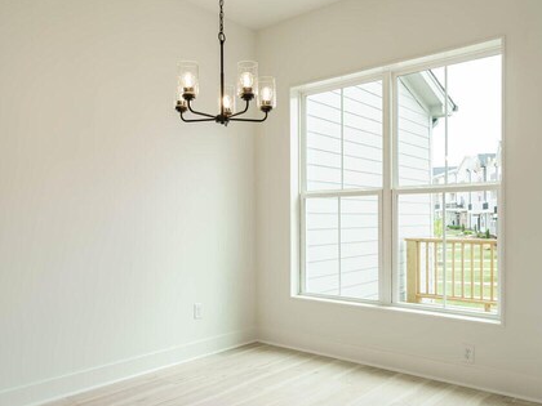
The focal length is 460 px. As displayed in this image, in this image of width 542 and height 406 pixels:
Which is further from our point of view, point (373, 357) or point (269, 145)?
point (269, 145)

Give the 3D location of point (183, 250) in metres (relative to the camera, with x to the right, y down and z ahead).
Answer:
(-0.74, 0.41, 3.89)

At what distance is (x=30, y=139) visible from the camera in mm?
2971

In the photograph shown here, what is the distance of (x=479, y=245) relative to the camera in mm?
3394

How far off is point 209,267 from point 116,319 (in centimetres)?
98

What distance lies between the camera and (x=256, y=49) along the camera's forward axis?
15.2 feet

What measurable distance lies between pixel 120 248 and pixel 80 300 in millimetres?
472

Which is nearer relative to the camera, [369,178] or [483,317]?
[483,317]

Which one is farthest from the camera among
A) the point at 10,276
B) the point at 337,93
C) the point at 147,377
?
the point at 337,93

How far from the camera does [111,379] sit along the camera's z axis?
333 centimetres

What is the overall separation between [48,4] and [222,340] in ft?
9.77

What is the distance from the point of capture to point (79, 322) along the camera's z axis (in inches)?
125

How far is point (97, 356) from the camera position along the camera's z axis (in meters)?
3.27

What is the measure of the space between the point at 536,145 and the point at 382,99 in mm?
1239

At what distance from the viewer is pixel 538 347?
298cm

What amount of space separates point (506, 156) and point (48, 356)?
3.32 metres

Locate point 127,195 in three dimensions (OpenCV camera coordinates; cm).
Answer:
(-109, -6, 349)

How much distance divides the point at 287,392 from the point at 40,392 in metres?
1.63

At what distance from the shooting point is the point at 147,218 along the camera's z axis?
363 cm

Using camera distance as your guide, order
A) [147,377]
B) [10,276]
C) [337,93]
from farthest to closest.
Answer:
[337,93], [147,377], [10,276]

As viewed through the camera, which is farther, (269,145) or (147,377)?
(269,145)

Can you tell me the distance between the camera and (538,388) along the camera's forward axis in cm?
297

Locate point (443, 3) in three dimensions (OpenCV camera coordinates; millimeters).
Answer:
(1236, -1434, 3440)
